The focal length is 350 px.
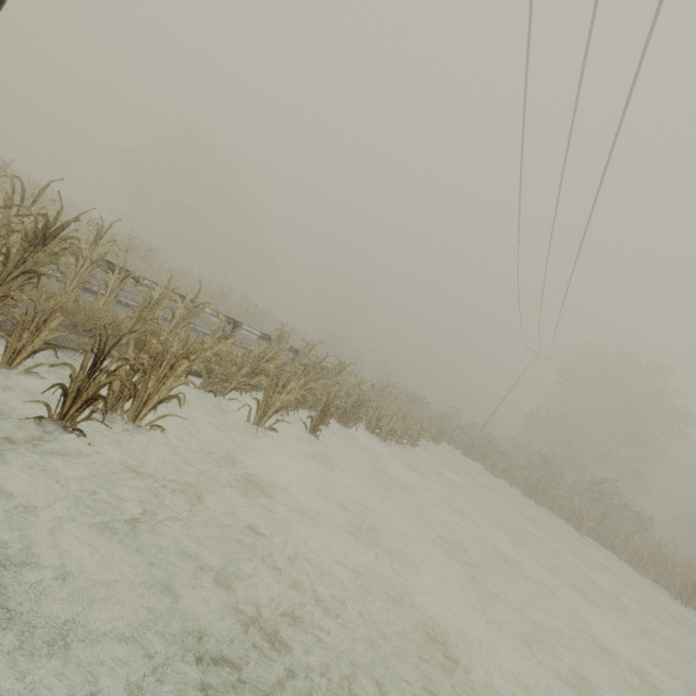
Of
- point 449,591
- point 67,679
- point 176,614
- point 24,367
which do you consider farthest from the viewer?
point 449,591

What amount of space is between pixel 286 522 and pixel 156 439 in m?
2.42

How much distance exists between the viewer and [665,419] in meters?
33.2

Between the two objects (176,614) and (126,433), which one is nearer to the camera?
(176,614)

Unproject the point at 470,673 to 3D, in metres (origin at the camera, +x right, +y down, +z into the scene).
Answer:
(1.55, 4.14, 4.42)

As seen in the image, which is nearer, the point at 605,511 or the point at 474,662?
the point at 474,662

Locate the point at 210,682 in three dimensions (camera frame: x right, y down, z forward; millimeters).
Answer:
(-1037, 2521, 2623)

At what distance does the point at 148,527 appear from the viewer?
3699 mm

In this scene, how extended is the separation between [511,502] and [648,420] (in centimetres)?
2518

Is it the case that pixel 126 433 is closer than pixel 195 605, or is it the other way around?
pixel 195 605

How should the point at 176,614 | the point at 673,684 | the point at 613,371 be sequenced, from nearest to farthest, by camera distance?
the point at 176,614 < the point at 673,684 < the point at 613,371

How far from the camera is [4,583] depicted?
247 centimetres

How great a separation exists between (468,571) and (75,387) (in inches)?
311

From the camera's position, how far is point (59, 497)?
134 inches

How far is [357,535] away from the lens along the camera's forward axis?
6.23 m

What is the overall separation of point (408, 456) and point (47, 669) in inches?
593

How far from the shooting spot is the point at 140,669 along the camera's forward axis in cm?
245

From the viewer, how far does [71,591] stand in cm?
267

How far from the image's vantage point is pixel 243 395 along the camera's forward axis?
912 cm
